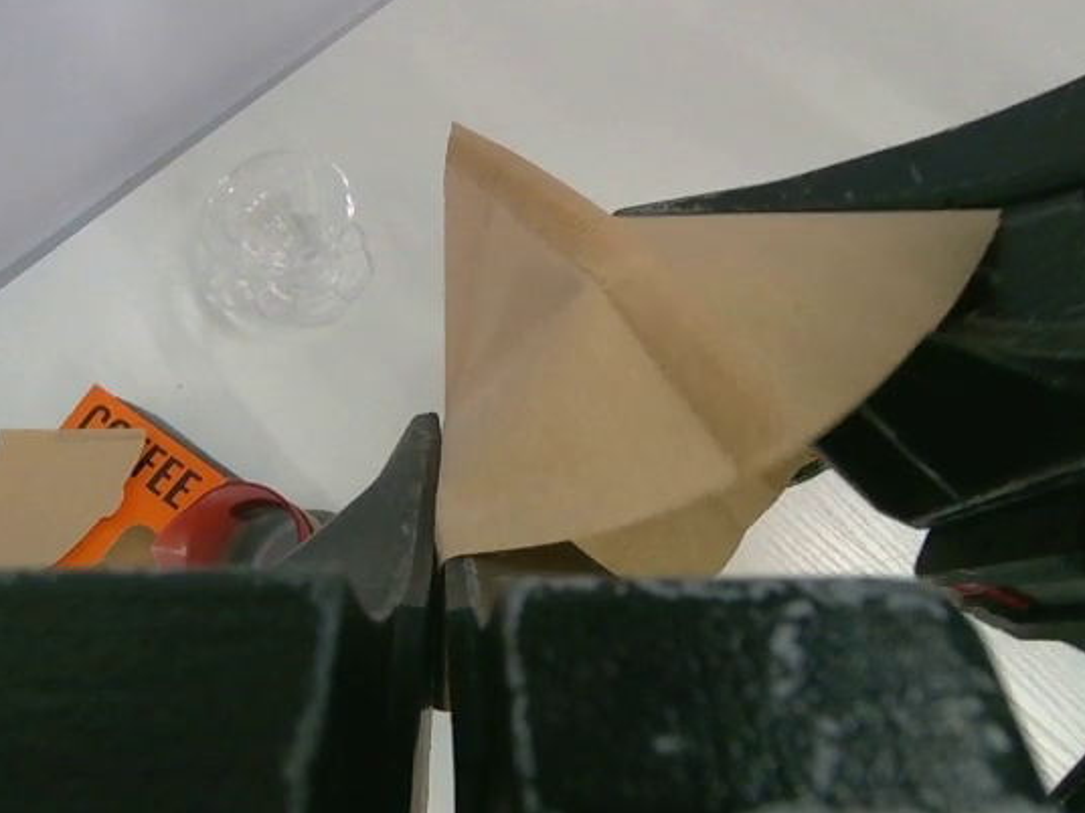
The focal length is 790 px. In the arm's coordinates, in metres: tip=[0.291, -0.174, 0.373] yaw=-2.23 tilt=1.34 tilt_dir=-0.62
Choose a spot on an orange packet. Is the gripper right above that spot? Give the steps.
Orange packet: at (173, 474)
Going straight down, the gripper lands at: (554, 628)
Error right in the image ~ -0.225 m
Error up in the image ~ 0.090 m
Image right, in the arm's axes = (cos(yaw), sin(yaw)) = (cos(-2.23), sin(-2.23)) = (-0.612, -0.790)
Image up, in the arm's axes = (-sin(yaw), cos(yaw)) = (0.790, -0.612)
Move = error right * image right + error up * image up = -0.225 * (-0.612, -0.790) + 0.090 * (0.790, -0.612) = (0.209, 0.123) m
New position = tip + move = (0.291, -0.174) + (0.209, 0.123) = (0.500, -0.051) m
Distance to move = sqrt(0.209**2 + 0.123**2) = 0.243 m
Lined up (within 0.02 m)? 0.243 >= 0.02, so no
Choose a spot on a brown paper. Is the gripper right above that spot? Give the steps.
Brown paper: at (51, 482)
Going straight down, the gripper lands at: (554, 628)
Error right in the image ~ -0.305 m
Error up in the image ~ 0.088 m
Image right, in the arm's axes = (cos(yaw), sin(yaw)) = (cos(-2.23), sin(-2.23)) = (-0.612, -0.790)
Image up, in the arm's axes = (-sin(yaw), cos(yaw)) = (0.790, -0.612)
Move = error right * image right + error up * image up = -0.305 * (-0.612, -0.790) + 0.088 * (0.790, -0.612) = (0.256, 0.187) m
New position = tip + move = (0.291, -0.174) + (0.256, 0.187) = (0.547, 0.013) m
Distance to move = sqrt(0.256**2 + 0.187**2) = 0.317 m
Lined up (within 0.02 m)? 0.317 >= 0.02, so no
